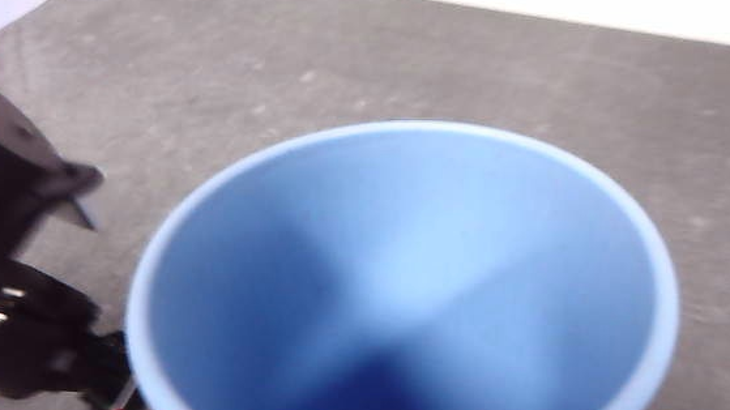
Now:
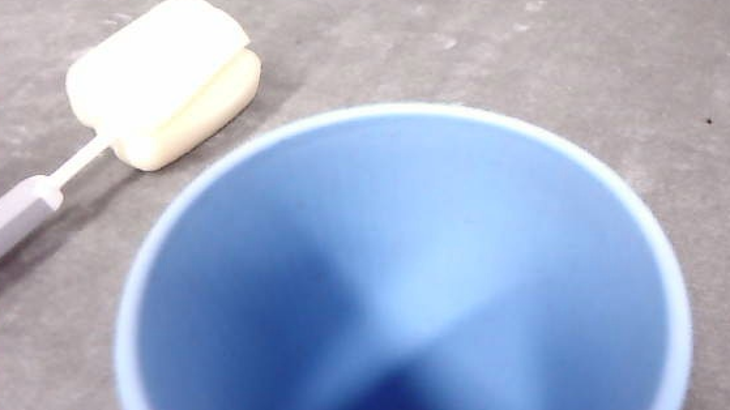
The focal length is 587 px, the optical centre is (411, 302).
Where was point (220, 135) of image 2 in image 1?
hidden
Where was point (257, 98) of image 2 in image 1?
hidden
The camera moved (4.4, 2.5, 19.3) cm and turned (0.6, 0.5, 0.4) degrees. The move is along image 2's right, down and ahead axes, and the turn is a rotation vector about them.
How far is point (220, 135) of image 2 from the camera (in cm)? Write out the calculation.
Same point in image 1: hidden, so can't triangulate
Estimated depth ≈ 28.9 cm
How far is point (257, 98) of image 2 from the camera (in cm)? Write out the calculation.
Same point in image 1: hidden, so can't triangulate
Estimated depth ≈ 30.8 cm
